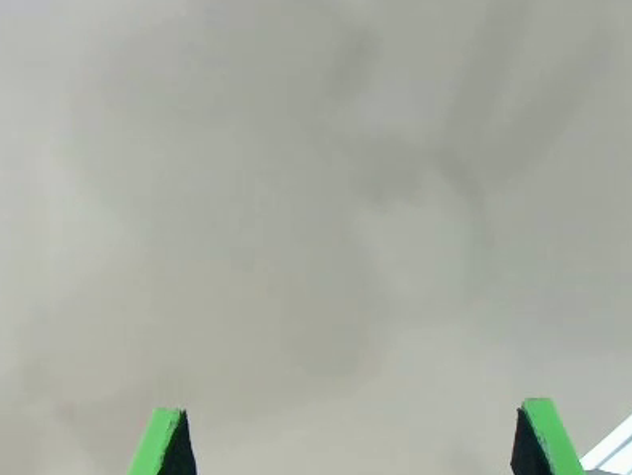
(1) How distant is the spot at pixel (311, 212) from the spot at pixel (69, 361) (metres)? Number only.
Solution: 0.171
(2) How far from the camera would you say the spot at pixel (321, 174) is (metres)? Number only.
Solution: 0.296
(3) Measure how far the spot at pixel (199, 23) and the spot at pixel (222, 257) are from each other. (Unit: metres) Number only.
Solution: 0.126
(4) I'd like to know the distance between the spot at pixel (321, 174) and the spot at pixel (499, 169). (Unit: metres) Number only.
Solution: 0.092
(5) Estimate how far from the lens the spot at pixel (499, 169) is. (Unit: metres) Number only.
Solution: 0.287
(6) Along the viewing direction, how far away is the spot at pixel (222, 257) (metres)? Number only.
Solution: 0.306
(7) Let me know the depth of the spot at pixel (60, 379). (Unit: metres) Number only.
Solution: 0.326
